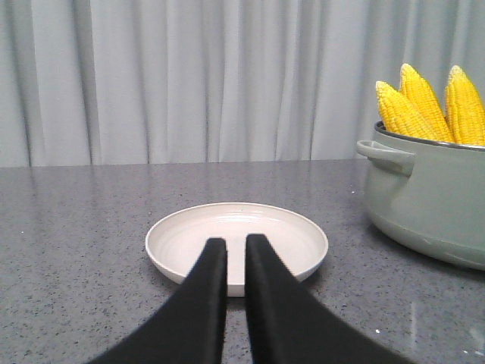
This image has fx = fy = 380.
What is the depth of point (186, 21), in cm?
77.0
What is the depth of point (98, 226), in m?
0.514
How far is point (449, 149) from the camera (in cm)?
37.1
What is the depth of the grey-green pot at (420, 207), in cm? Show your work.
Physical size ≈ 12.0 cm
Endpoints: (410, 248), (436, 142)
Size in the image = √((436 - 410)² + (248 - 142)²) = 109 px
Depth = focal length × physical size / size in the image = 380 × 12.0 / 109 = 41.8 cm
